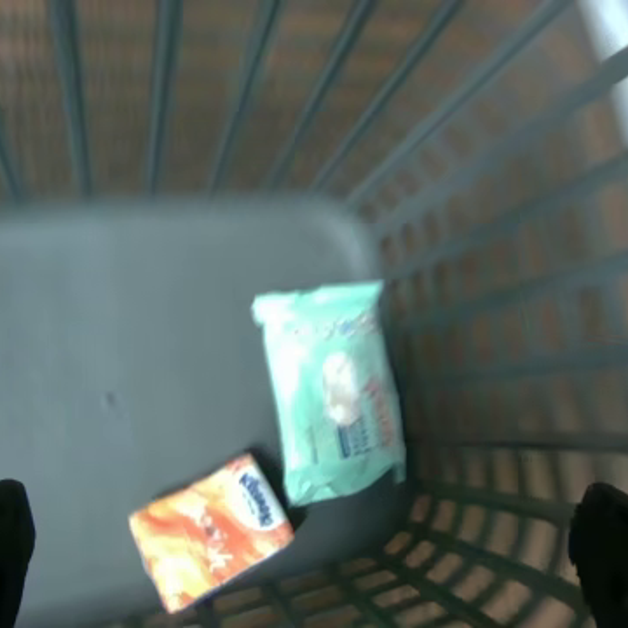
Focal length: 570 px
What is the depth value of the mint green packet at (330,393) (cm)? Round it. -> 34
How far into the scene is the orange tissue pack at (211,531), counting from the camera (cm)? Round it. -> 30
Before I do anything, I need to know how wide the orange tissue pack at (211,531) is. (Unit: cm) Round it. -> 6
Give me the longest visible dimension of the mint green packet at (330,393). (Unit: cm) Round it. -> 13
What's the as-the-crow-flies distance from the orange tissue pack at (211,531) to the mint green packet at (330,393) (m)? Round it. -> 0.10
